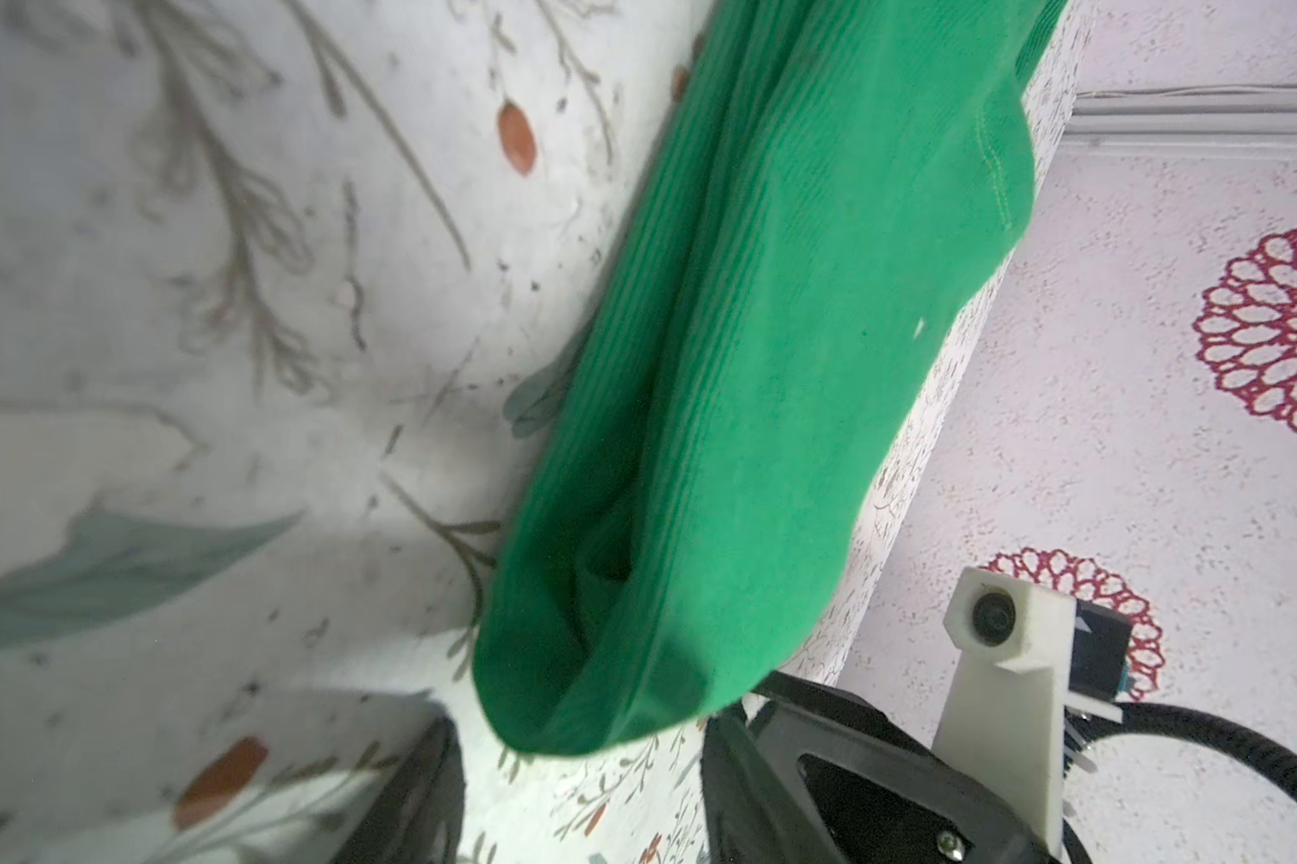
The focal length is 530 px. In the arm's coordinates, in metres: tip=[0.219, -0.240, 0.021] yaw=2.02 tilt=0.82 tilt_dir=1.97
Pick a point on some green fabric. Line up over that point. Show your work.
Green fabric: pixel (833, 211)
Where the gripper would land: (510, 681)
Offset right in the image ≈ 0.066 m
Offset up in the image ≈ 0.079 m
Image right, in the arm's axes = (cos(yaw), sin(yaw)) = (cos(2.02), sin(2.02)) = (-0.434, 0.901)
Image up, in the arm's axes = (-sin(yaw), cos(yaw)) = (-0.901, -0.434)
Move = offset right × image right + offset up × image up = 0.066 × (-0.434, 0.901) + 0.079 × (-0.901, -0.434) = (-0.100, 0.025) m
Target = tip + move = (0.219, -0.240) + (-0.100, 0.025) = (0.119, -0.215) m
Length of the move = √((-0.100)² + 0.025²) = 0.103 m
Lined up already (within 0.02 m)? 0.103 ≥ 0.02, so no
